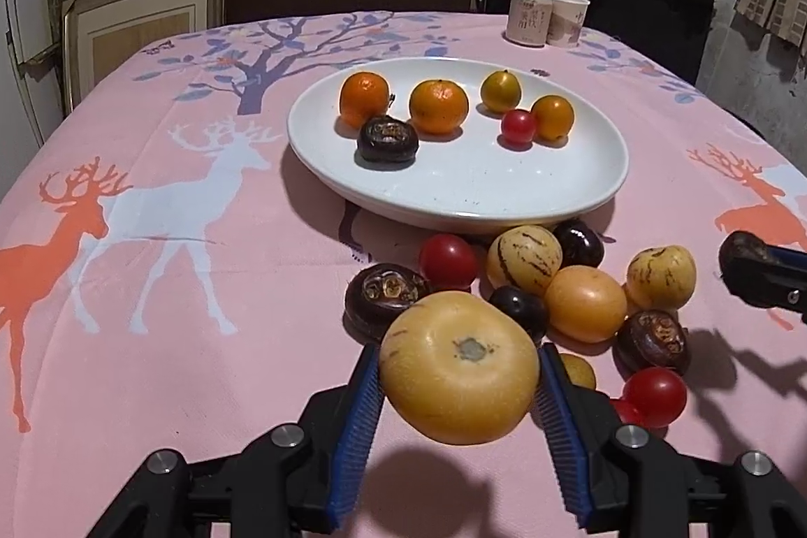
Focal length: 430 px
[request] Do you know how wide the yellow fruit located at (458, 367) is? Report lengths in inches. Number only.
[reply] 1.6
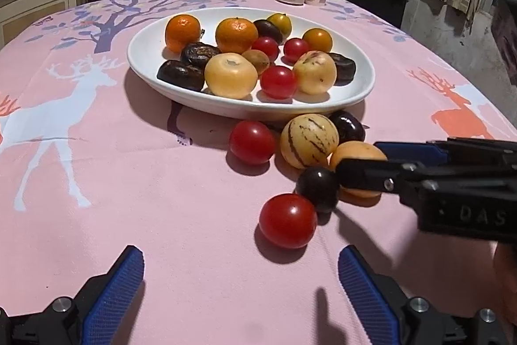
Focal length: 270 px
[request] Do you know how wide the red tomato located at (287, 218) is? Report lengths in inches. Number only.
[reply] 1.2
